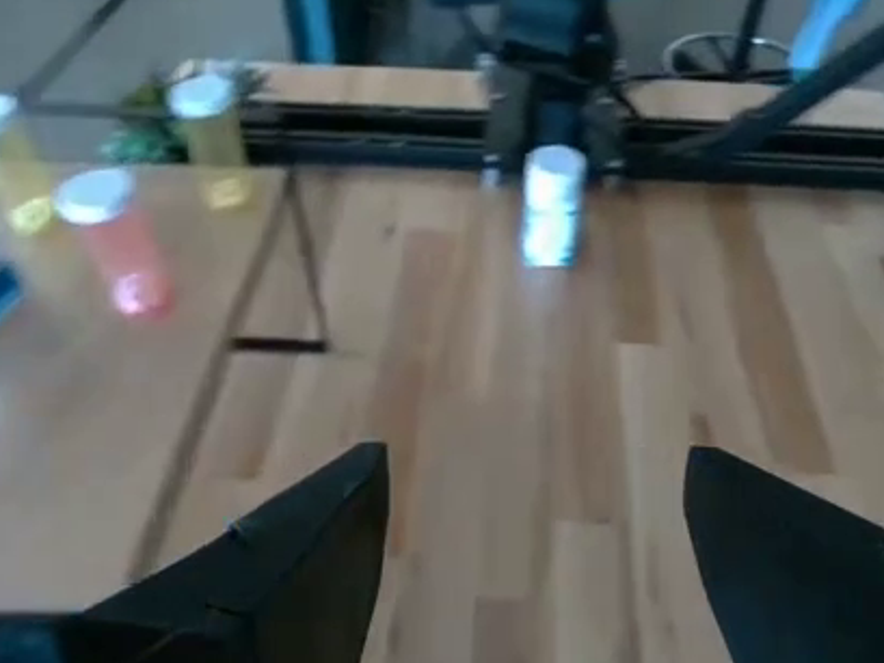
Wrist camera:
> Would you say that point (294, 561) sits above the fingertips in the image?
No
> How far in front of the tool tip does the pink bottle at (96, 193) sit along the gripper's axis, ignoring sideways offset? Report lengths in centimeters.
18.3 centimeters
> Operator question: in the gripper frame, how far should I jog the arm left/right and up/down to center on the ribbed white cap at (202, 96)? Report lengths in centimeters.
14.4 centimeters to the left, 6.0 centimeters up
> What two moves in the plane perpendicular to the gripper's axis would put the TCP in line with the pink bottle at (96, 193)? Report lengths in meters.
0.165 meters to the left, 0.023 meters up
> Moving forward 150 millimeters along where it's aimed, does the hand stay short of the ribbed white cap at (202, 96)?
Yes
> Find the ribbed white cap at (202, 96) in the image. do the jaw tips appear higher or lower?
Lower
